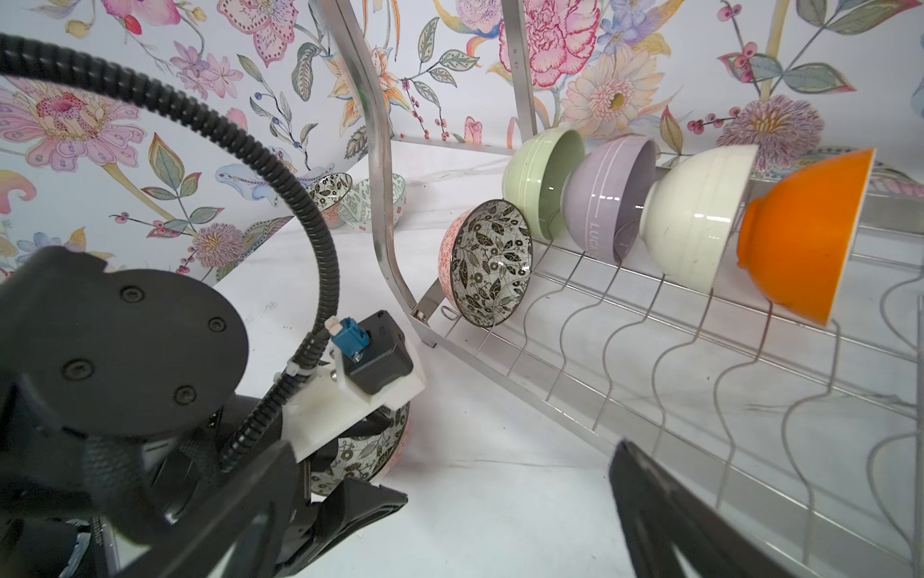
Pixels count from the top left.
[request] Along the approach axis only, how far from the fingertips to the patterned bowl at pixel (492, 247)? [mm] Roughly is fine.
[reply] Close to 276 mm.
[request] how far forward along the gripper's pointing direction is the pale green bowl at pixel (550, 155) relative to the finger tips
[mm] Roughly is fine.
[reply] Around 263 mm to go.
[request] In image terms, is the pale green bowl at pixel (550, 155) left of the end effector? Yes or no?
[reply] no
[request] in gripper-cam coordinates, is the pale green bowl at pixel (550, 155) an up move or a down move?
[reply] Head up to aim at the pale green bowl at pixel (550, 155).
[request] From the wrist camera, does the patterned bowl at pixel (492, 247) show up left or right of the gripper?
[reply] right
